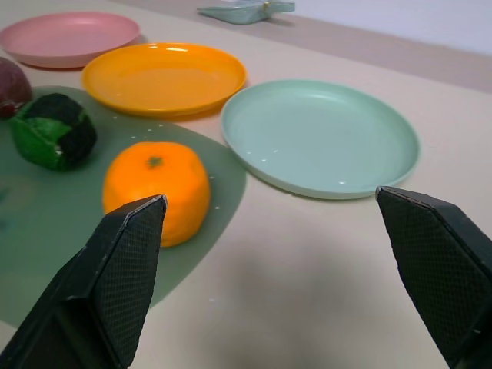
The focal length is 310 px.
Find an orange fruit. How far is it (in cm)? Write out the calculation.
Pixel: (147, 169)
Edge pixels: (113, 161), (205, 214)
Apparent span = √((205 − 113)² + (214 − 161)²) = 106 px
True span ≈ 6.8 cm
Depth = focal length × true span ÷ apparent span = 310 × 6.8 ÷ 106 = 19.9 cm
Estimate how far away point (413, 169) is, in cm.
25.9
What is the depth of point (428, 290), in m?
0.075
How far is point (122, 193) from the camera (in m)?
0.180
